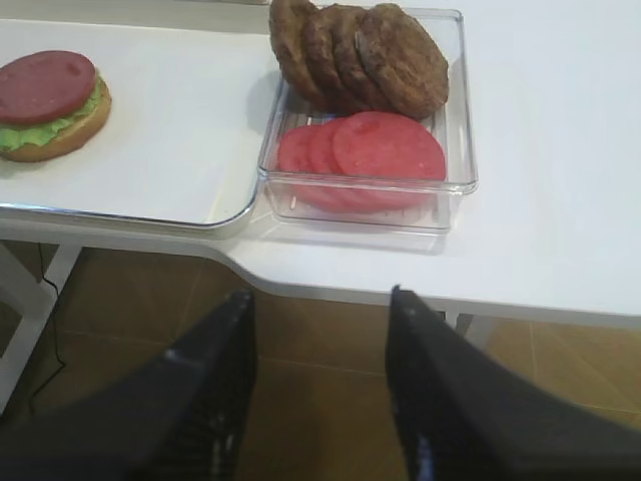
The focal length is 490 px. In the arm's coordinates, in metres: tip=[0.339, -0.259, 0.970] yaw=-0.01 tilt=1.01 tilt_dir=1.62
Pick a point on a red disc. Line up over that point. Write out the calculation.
Red disc: at (45, 85)
Spot straight below the gripper: (346, 455)
Offset right in the picture ≈ -0.222 m
Offset up in the picture ≈ 0.255 m
Picture right, in the arm's axes = (cos(yaw), sin(yaw)) = (cos(-0.01), sin(-0.01)) = (1.000, -0.010)
Picture up, in the arm's axes = (-sin(yaw), cos(yaw)) = (0.010, 1.000)
Move = offset right * picture right + offset up * picture up = -0.222 * (1.000, -0.010) + 0.255 * (0.010, 1.000) = (-0.219, 0.257) m
Goal = tip + move = (0.339, -0.259) + (-0.219, 0.257) = (0.120, -0.002) m
Distance to move = sqrt((-0.219)^2 + 0.257^2) = 0.338 m
Lined up before the move (within 0.02 m)? 0.338 >= 0.02, so no
